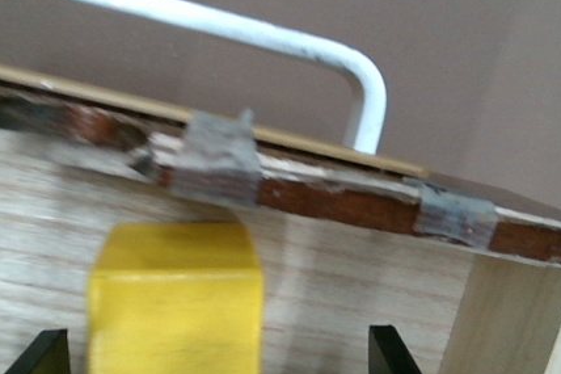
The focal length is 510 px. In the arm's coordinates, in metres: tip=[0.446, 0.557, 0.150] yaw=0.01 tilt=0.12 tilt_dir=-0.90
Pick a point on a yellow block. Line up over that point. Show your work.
Yellow block: pixel (174, 324)
Going straight down, the gripper lands at: (220, 336)
Gap right in the picture ≈ -0.013 m
Gap up in the picture ≈ 0.016 m
Picture right, in the arm's axes = (cos(yaw), sin(yaw)) = (cos(0.01), sin(0.01)) = (1.000, 0.010)
Picture up, in the arm's axes = (-sin(yaw), cos(yaw)) = (-0.010, 1.000)
Move = gap right × picture right + gap up × picture up = -0.013 × (1.000, 0.010) + 0.016 × (-0.010, 1.000) = (-0.013, 0.016) m
New position = tip + move = (0.446, 0.557) + (-0.013, 0.016) = (0.433, 0.573) m
Length of the move = √((-0.013)² + 0.016²) = 0.021 m
Lined up before moving (within 0.02 m)? 0.021 ≥ 0.02, so no
